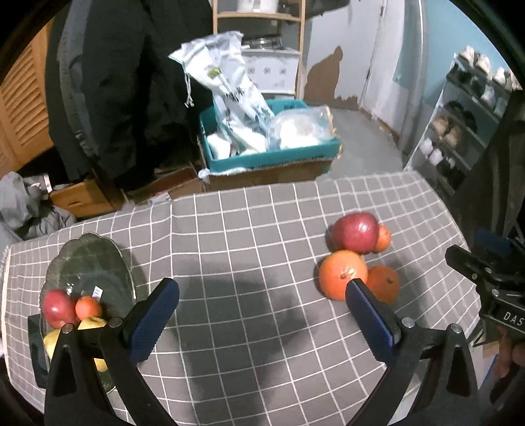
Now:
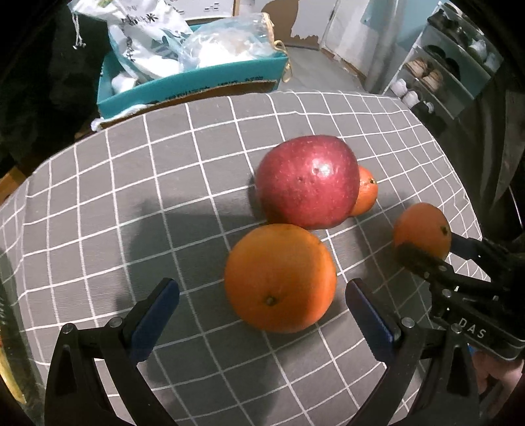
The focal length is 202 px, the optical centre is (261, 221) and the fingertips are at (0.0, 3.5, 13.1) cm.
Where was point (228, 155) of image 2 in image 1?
[315, 217]
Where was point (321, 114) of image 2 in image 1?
[363, 193]
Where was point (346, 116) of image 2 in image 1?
[378, 192]
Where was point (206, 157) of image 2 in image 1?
[304, 217]
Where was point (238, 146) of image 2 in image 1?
[320, 212]
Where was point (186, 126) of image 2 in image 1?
[292, 198]
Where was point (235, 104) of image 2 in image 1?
[318, 187]
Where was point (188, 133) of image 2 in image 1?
[294, 202]
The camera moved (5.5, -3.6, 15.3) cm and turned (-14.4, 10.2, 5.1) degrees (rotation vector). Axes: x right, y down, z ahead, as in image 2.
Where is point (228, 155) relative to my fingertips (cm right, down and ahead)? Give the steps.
Match in image 1: (315, 217)
Lens distortion: too large to triangulate
Depth ~ 16.8 cm
Right of the camera ~ -2.9 cm
Down from the camera ~ -5.7 cm
Offset = (right, down, depth) - fingertips = (-2.9, -5.7, 16.8) - (0.0, 3.5, 13.1) = (-2.9, -9.2, 3.7) cm
Is that point where the fingertips would close? no
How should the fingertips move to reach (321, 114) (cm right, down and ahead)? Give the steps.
Match in image 1: (363, 193)
Lens distortion: too large to triangulate
Depth ~ 20.2 cm
Right of the camera ~ 7.0 cm
Down from the camera ~ -12.4 cm
Offset = (right, down, depth) - fingertips = (7.0, -12.4, 20.2) - (0.0, 3.5, 13.1) = (7.0, -15.9, 7.1) cm
Is that point where the fingertips would close? no
